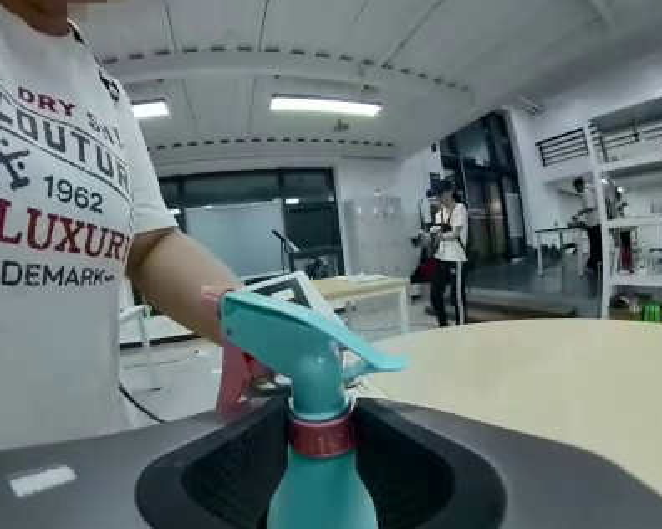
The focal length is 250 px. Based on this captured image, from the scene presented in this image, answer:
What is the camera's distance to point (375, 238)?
12.303ft

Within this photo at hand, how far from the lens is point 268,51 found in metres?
1.806

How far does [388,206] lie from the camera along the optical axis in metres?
3.810

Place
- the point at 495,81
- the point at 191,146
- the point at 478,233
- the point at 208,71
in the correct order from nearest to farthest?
the point at 208,71 < the point at 495,81 < the point at 191,146 < the point at 478,233

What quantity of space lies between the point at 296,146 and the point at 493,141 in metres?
4.335

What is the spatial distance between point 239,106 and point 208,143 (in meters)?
0.980

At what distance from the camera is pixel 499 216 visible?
485.3cm

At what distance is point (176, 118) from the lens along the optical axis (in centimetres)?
242.5

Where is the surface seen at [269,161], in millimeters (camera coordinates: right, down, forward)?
(-949, -1620, 3742)

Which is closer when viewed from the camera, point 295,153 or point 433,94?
point 433,94

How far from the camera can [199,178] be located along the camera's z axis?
142.15 inches

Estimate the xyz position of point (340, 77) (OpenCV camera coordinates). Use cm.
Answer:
(9.8, -178.3, 210.6)

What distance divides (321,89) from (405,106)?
1154 millimetres

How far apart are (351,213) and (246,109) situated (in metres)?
2.025

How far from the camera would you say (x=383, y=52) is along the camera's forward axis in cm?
197.9

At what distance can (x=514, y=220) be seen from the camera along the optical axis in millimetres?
4890

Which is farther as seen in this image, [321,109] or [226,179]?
[226,179]

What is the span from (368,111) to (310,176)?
6.150 ft

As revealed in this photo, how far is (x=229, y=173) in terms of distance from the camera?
3762 mm

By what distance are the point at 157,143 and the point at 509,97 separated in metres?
4.418

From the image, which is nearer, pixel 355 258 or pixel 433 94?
pixel 433 94

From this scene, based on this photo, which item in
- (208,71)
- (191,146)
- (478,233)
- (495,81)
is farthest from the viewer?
(478,233)

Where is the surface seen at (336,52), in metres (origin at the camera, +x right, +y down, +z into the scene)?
(0.067, -1.950, 1.942)
